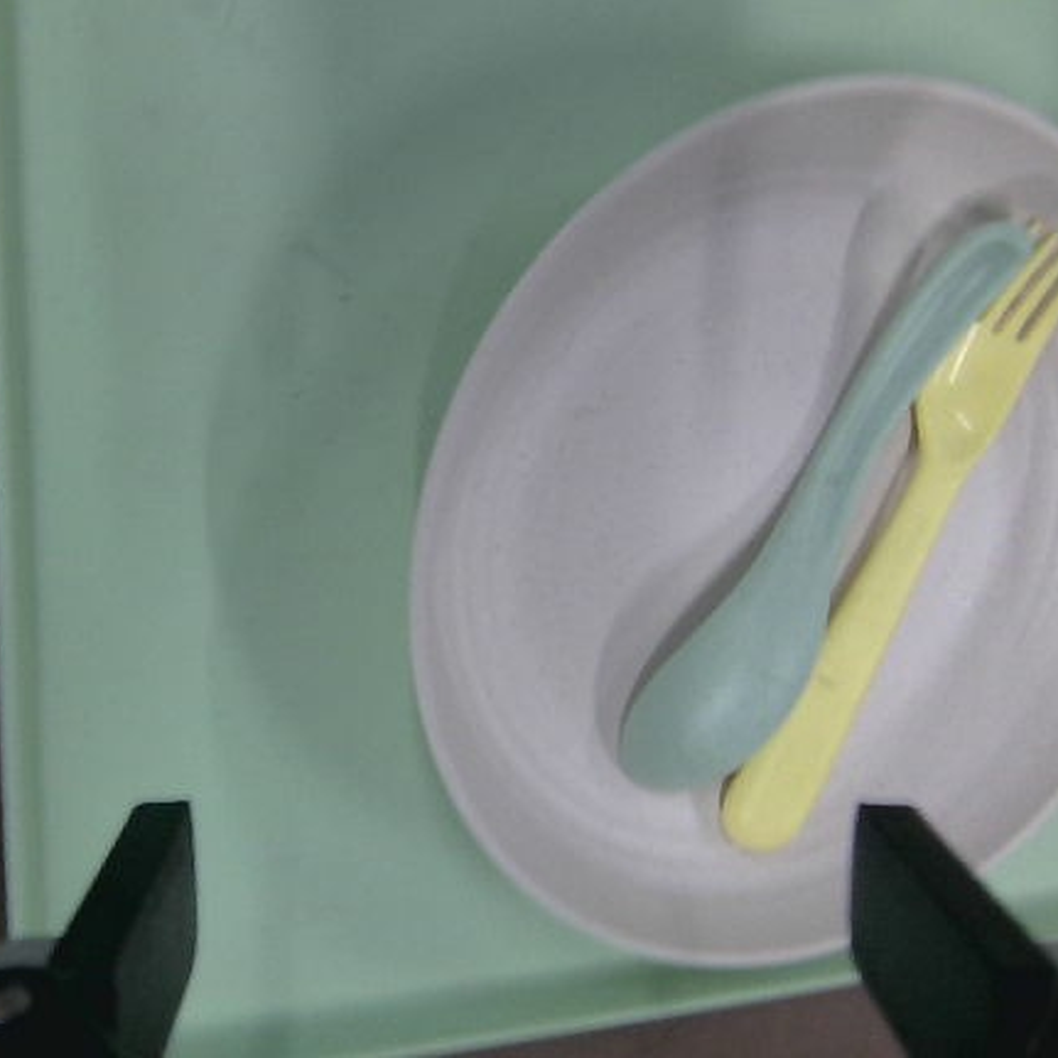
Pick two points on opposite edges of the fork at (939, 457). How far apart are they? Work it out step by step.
True size ≈ 17.5 cm
Edge pixels: (740, 845), (1054, 234)
Size in the image = √((1054 − 740)² + (845 − 234)²) = 687 px
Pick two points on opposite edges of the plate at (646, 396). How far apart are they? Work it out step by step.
True size ≈ 21.8 cm
Edge pixels: (796, 87), (796, 956)
Size in the image = 956 − 87 = 869 px
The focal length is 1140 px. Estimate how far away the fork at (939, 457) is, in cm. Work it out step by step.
Distance from the camera = focal length × true size / size in the image = 1140 × 17.5 / 687 = 29.0 cm
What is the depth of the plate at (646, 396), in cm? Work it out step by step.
Distance from the camera = focal length × true size / size in the image = 1140 × 21.8 / 869 = 28.6 cm
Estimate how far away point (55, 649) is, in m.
0.265
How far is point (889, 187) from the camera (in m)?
0.282
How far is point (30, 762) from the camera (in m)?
0.267
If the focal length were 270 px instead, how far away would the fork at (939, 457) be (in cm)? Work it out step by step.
Distance from the camera = focal length × true size / size in the image = 270 × 17.5 / 687 = 6.9 cm
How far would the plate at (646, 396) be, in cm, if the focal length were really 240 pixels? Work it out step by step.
Distance from the camera = focal length × true size / size in the image = 240 × 21.8 / 869 = 6.0 cm
